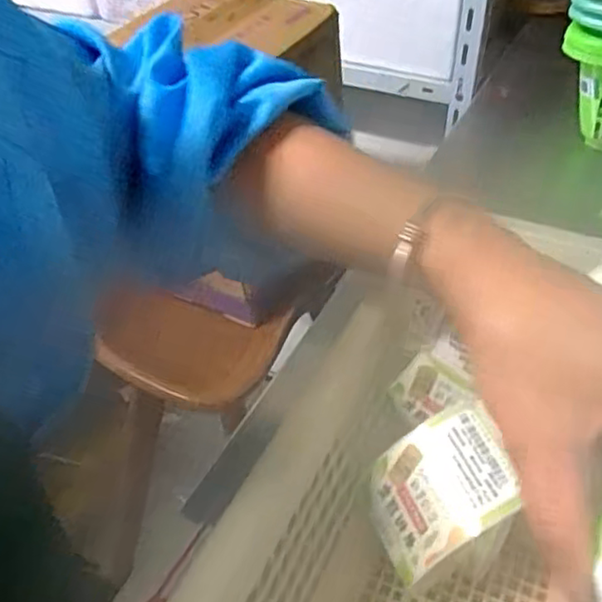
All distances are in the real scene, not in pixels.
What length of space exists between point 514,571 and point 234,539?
0.488ft

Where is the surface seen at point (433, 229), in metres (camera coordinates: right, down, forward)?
(0.050, -0.027, 0.236)

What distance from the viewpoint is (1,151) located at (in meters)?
0.199

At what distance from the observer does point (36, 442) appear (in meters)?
0.268

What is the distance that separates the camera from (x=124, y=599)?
0.315m

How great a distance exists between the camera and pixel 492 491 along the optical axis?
0.880ft

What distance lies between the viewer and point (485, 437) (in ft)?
0.927

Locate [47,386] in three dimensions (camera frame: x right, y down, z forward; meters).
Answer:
(-0.098, 0.033, 0.263)

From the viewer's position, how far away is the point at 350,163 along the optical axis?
27.8 cm

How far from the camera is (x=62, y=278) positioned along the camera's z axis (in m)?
0.247

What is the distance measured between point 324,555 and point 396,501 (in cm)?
4.5

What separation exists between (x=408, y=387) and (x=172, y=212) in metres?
0.138

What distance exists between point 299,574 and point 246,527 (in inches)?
1.93

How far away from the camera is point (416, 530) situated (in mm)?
281

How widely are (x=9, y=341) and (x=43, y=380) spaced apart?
25 millimetres

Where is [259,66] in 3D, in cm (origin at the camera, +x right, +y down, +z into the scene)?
(-1.8, -11.2, 30.4)

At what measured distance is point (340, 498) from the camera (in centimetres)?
31.2
